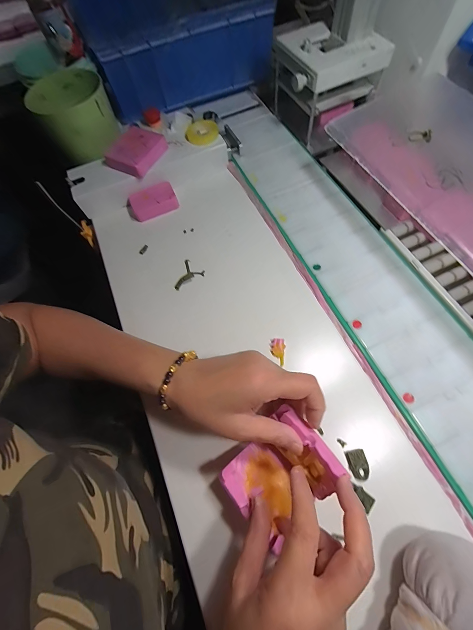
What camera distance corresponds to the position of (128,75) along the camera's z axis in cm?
52.2

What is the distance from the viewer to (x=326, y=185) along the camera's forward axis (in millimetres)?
432

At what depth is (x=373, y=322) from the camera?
1.098ft

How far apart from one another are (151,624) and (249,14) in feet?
2.68

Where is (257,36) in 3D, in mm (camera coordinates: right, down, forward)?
(41, -534, 522)

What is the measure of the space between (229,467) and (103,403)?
28.8cm

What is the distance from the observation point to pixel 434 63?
15.29 inches

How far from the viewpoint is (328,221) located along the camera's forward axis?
0.40m

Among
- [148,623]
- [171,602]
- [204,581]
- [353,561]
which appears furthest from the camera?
[171,602]

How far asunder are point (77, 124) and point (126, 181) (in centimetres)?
10.4

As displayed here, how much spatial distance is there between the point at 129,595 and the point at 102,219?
18.61 inches

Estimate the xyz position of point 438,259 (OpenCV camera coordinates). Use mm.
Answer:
(278, -77, 374)

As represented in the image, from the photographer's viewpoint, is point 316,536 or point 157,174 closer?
point 316,536

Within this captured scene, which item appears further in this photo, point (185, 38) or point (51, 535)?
point (185, 38)

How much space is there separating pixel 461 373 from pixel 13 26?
4.021 ft

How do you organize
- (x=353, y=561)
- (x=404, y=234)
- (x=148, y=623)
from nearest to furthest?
(x=353, y=561)
(x=148, y=623)
(x=404, y=234)

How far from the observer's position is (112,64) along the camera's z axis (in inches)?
18.21

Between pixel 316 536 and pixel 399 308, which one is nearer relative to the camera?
pixel 316 536

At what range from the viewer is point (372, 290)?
1.147ft

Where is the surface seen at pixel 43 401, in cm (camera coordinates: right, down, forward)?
(-29.2, 13.0, 41.3)

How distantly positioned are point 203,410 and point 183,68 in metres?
0.62

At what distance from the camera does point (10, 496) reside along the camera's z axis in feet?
0.56

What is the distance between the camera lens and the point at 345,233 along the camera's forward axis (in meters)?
0.39
